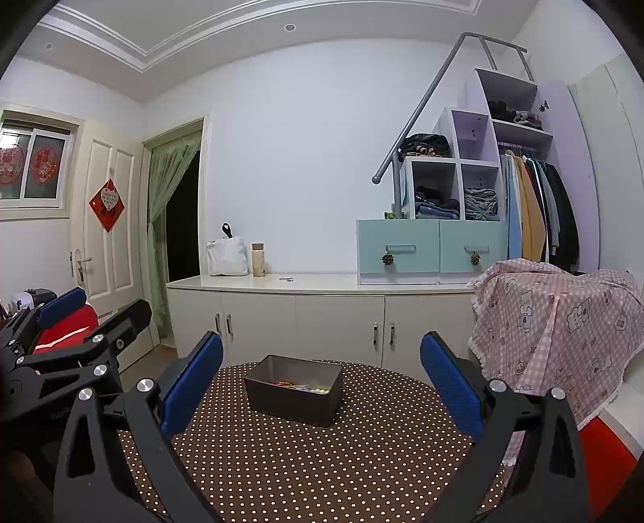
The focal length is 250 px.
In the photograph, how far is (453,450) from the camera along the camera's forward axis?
0.22 meters

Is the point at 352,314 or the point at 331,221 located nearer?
the point at 352,314

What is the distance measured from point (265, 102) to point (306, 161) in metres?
0.58

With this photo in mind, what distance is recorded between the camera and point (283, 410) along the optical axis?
32.9cm

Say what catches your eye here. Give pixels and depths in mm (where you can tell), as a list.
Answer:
- box [294, 402]: 321 mm
- pink checked cloth [556, 322]

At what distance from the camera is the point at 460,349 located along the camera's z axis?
2.994 ft

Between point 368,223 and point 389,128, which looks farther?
point 389,128

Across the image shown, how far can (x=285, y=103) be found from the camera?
1.42 metres

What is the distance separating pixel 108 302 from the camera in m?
1.37

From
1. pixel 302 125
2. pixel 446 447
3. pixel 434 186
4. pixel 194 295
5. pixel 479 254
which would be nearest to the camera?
pixel 446 447

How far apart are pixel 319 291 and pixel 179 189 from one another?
6.082ft

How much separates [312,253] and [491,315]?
3.327 ft

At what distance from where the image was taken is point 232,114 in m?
1.50

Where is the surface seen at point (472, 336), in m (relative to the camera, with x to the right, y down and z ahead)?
(0.635, 0.310, 0.878)

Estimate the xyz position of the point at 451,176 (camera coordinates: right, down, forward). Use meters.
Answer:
(0.622, -0.412, 1.026)

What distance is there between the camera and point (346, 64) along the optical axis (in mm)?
1315

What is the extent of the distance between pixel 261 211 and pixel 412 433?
1.44 meters

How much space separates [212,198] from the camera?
1.57 metres
